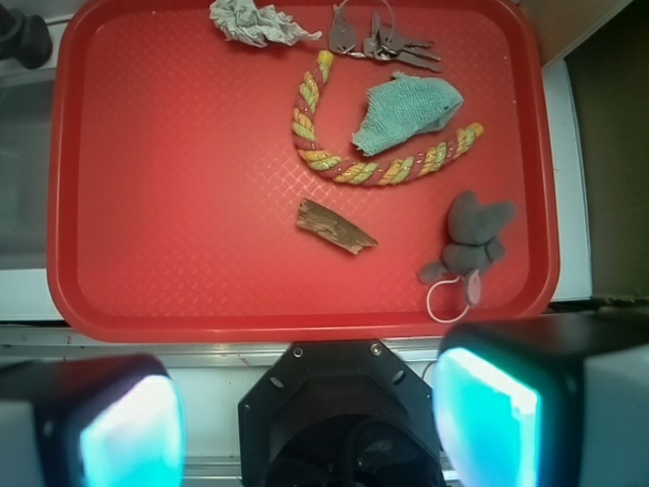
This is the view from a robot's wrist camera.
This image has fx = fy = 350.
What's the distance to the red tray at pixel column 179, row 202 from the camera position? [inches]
About 11.2 in from the camera.

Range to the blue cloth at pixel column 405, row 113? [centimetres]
I'd estimate 27.2 cm.

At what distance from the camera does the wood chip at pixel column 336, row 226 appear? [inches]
The wood chip at pixel column 336, row 226 sits about 10.9 in away.

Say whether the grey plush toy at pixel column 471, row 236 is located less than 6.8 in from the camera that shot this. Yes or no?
No

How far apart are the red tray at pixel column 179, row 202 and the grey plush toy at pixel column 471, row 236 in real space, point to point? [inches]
Around 9.1 in, point to point.

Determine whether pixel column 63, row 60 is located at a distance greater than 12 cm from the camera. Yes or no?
Yes

